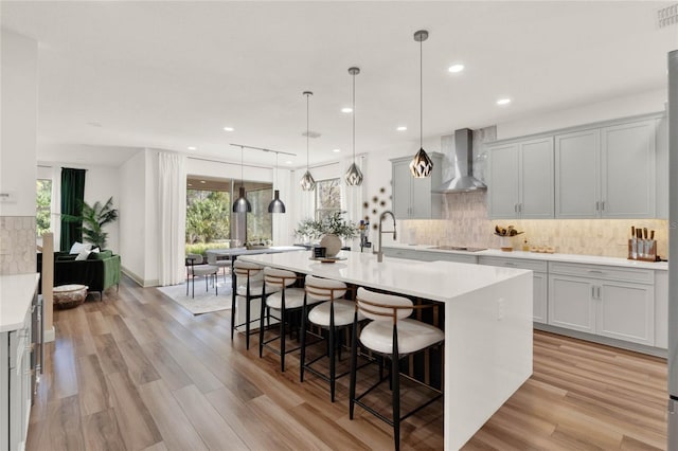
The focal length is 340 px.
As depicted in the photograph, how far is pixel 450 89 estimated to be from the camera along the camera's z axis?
3.70 meters

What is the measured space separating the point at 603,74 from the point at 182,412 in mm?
4794

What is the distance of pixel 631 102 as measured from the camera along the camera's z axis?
391 cm

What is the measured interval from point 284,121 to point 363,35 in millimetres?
2498

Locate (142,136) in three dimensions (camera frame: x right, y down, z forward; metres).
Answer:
(-3.41, -1.55, 5.87)

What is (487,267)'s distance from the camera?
304 centimetres

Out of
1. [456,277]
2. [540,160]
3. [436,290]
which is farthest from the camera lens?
[540,160]

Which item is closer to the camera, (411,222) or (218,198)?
(411,222)

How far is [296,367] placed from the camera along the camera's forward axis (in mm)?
3152

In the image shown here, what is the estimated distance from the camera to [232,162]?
8180 mm

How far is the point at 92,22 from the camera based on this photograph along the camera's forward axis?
251 centimetres

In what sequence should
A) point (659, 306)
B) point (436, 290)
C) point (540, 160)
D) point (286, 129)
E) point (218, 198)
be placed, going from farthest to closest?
point (218, 198) → point (286, 129) → point (540, 160) → point (659, 306) → point (436, 290)

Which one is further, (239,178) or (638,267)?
(239,178)

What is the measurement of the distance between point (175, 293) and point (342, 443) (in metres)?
5.04

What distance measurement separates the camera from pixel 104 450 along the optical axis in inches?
80.1

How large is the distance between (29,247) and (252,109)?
9.03 ft

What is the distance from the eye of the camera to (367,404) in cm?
252

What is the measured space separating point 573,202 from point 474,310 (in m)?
2.95

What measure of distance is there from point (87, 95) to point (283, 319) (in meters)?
3.51

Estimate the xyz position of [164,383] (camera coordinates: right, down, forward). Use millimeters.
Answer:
(-1463, 1329, 2838)

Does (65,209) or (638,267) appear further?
(65,209)

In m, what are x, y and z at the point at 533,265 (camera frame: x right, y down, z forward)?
(2.39, 0.49, 4.16)

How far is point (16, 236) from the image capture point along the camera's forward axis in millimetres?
2871
